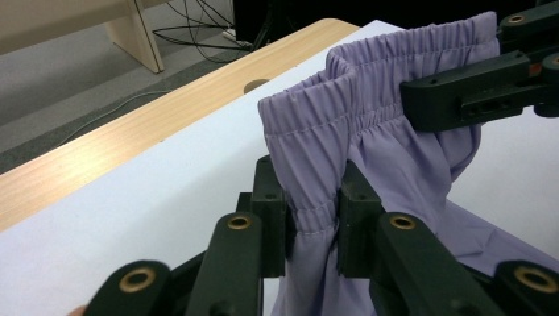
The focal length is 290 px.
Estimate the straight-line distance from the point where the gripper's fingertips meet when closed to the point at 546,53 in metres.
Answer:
0.11

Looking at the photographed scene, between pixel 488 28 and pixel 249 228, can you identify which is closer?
pixel 249 228

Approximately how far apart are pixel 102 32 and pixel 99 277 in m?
2.27

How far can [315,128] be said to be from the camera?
0.08m

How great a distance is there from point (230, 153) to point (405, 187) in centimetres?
19.9

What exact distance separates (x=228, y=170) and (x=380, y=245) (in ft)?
0.70

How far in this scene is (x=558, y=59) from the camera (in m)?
0.09

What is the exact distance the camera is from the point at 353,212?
0.08m

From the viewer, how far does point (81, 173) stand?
29.5 centimetres

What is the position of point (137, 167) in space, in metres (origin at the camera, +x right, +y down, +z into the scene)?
(-0.135, 0.009, 0.272)

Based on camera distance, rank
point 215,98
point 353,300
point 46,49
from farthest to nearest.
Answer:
1. point 46,49
2. point 215,98
3. point 353,300

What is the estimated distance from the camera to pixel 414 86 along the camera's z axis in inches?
3.68

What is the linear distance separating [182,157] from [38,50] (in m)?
2.18

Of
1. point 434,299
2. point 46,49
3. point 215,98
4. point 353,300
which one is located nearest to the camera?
point 434,299

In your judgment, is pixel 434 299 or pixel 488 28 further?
pixel 488 28

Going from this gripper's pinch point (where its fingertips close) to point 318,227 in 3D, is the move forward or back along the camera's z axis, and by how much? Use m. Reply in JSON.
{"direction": "back", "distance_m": 0.029}

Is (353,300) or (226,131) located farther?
(226,131)

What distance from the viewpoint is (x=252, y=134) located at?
30.0cm

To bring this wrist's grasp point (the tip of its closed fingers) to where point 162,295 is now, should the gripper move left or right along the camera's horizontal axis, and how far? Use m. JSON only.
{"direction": "left", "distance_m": 0.032}

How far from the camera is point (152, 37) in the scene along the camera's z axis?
58.06 inches

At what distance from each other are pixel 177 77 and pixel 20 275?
151.6 centimetres

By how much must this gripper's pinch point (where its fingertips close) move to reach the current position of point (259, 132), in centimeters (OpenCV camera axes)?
(-3.1, -3.5, 18.9)

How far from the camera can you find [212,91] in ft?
1.27

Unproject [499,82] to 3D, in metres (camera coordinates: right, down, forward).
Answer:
(0.078, -0.027, 0.101)

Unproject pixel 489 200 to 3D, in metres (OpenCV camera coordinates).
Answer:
(0.181, 0.036, 0.244)

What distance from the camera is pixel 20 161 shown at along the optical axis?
3.883ft

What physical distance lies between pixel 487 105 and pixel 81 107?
1707 mm
